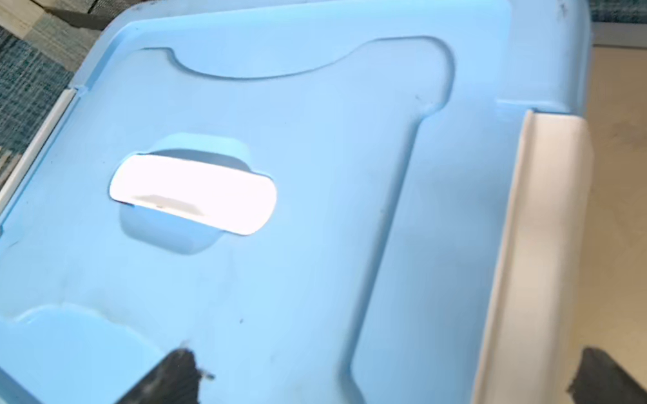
Measured in 3D, the distance from the surface at (444,190) to the surface at (78,60) is 79.1 centimeters.
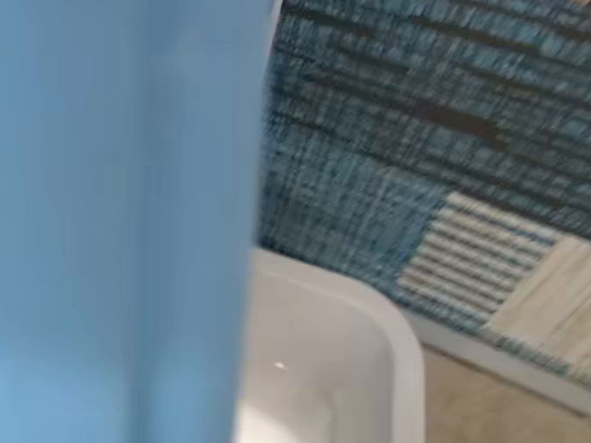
Measured in 3D, the distance from the surface at (279,278) to the surface at (369,304) is 4.0 centimeters.
